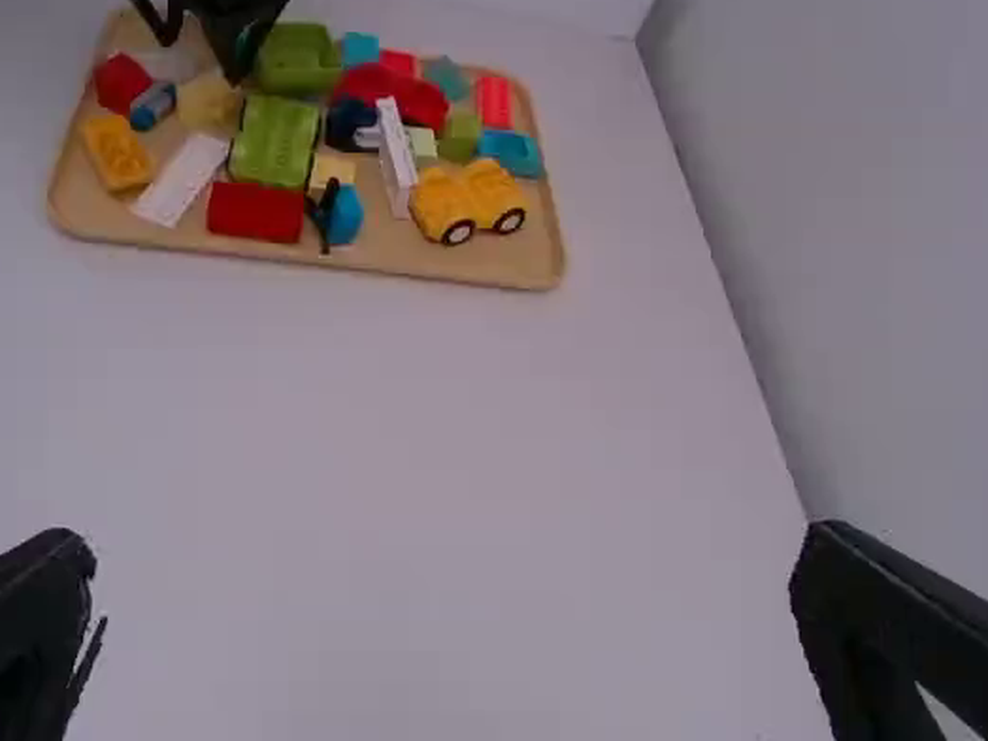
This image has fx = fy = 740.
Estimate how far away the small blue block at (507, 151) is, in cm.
64.5
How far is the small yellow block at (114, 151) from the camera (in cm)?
50.8
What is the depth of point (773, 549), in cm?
48.7
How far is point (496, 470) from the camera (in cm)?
46.8
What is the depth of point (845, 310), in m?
0.530
